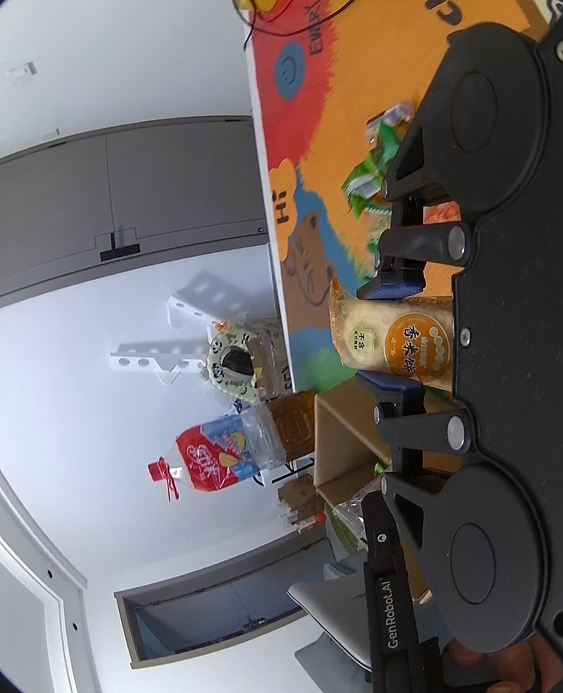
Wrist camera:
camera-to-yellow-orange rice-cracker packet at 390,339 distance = 0.12 meters
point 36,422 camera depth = 1.52 meters
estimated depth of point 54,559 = 1.60 meters
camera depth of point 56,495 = 1.64 meters
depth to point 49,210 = 1.34 meters
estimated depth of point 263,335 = 1.78 meters
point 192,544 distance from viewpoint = 2.25 meters
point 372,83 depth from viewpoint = 0.24 meters
